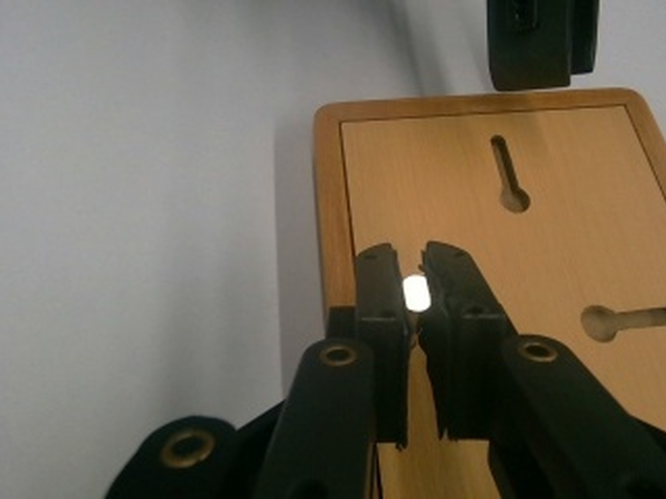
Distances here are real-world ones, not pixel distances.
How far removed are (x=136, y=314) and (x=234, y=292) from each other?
2.6cm

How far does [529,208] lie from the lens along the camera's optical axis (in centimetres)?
12.8

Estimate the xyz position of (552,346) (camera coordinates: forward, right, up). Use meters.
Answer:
(0.064, 0.033, -0.014)

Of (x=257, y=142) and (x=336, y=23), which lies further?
(x=336, y=23)

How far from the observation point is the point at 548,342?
0.065m

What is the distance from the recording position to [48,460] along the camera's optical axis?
0.106 meters

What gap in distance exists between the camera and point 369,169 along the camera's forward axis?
0.459 feet

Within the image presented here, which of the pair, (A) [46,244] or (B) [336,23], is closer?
(A) [46,244]

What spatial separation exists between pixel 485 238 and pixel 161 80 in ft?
0.386

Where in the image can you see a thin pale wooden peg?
[415, 292]

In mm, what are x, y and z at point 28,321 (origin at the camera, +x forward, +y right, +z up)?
(115, -73, -17)

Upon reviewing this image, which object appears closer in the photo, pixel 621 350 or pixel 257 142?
pixel 621 350

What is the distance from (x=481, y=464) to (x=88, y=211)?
12.0 cm

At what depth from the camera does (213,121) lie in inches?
6.19

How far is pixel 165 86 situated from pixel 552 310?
0.139 m

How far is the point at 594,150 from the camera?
13.9 cm

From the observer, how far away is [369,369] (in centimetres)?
6.6

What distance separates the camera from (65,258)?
12.4cm
